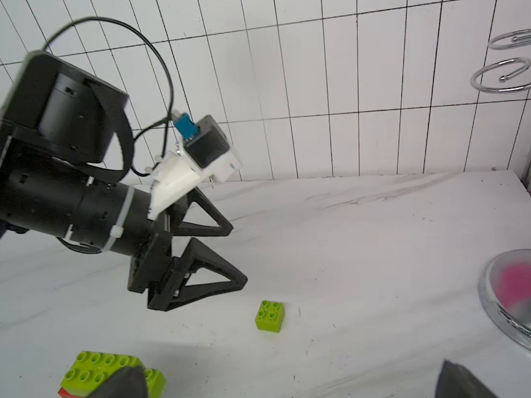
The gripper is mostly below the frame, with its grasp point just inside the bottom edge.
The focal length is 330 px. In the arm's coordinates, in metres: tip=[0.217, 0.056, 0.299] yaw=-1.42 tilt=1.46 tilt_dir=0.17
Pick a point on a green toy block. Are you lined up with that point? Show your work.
Green toy block: pixel (271, 314)
Going straight down, the gripper lands: below the image
Offset right in the image ~ -0.067 m
Offset up in the image ~ 0.235 m
Image right, in the arm's axes = (cos(yaw), sin(yaw)) = (cos(-1.42), sin(-1.42)) = (0.150, -0.989)
Image up, in the arm's axes = (-sin(yaw), cos(yaw)) = (0.989, 0.150)
Move = offset right * image right + offset up * image up = -0.067 * (0.150, -0.989) + 0.235 * (0.989, 0.150) = (0.222, 0.102) m
Target = tip + move = (0.217, 0.056) + (0.222, 0.102) = (0.439, 0.158) m
Distance to move = sqrt(0.222**2 + 0.102**2) = 0.244 m
Lined up (within 0.02 m)? 0.244 >= 0.02, so no
